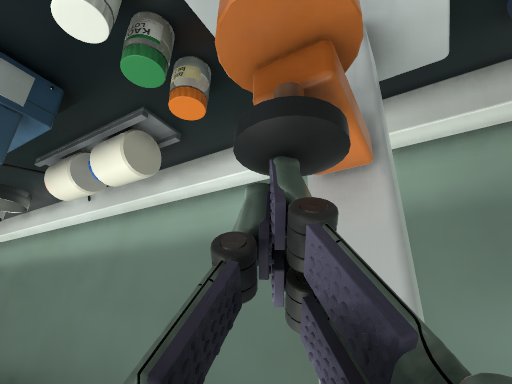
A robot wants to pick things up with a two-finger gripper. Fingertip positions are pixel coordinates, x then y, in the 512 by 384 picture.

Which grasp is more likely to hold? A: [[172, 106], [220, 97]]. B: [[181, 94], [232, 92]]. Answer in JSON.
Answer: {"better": "A", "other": "finger_hits_object"}

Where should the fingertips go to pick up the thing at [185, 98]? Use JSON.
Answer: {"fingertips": [[163, 86], [215, 98]]}

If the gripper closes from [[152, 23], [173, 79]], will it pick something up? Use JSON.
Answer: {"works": false, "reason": "blocked"}

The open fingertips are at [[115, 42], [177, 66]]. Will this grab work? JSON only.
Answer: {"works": true}

